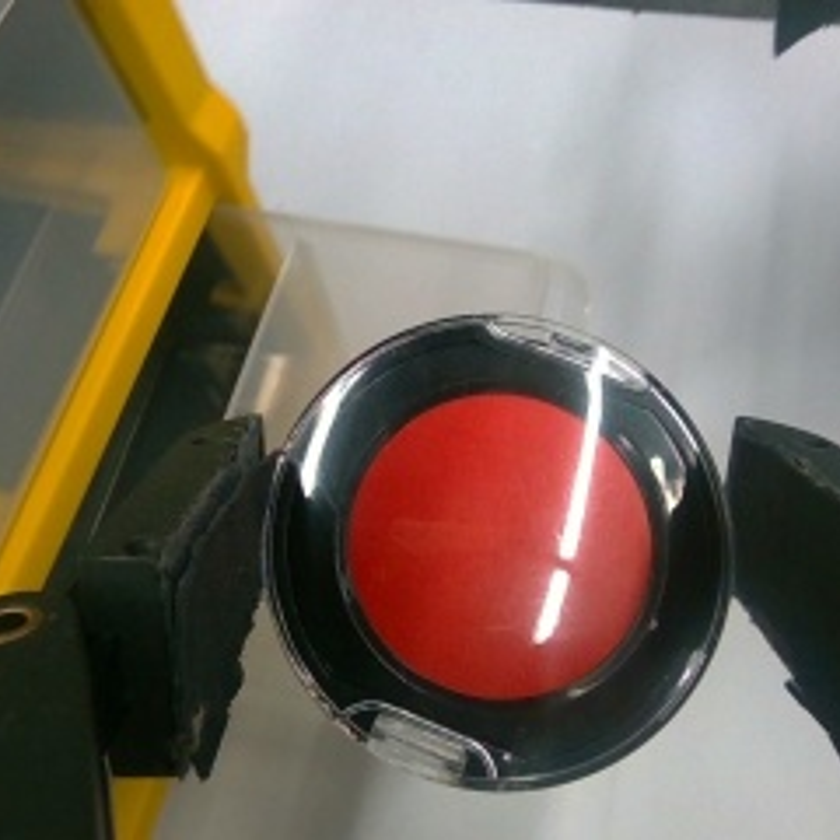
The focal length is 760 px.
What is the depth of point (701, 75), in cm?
34.2
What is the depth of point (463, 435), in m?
0.091
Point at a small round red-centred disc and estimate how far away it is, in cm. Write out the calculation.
Location: (498, 526)
Edge pixels: (500, 393), (500, 698)
Apparent size = 698 - 393 = 305 px
Physical size ≈ 3.5 cm
Distance = focal length · physical size / apparent size = 760 · 3.5 / 305 = 8.7 cm
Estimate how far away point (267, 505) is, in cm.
9.0
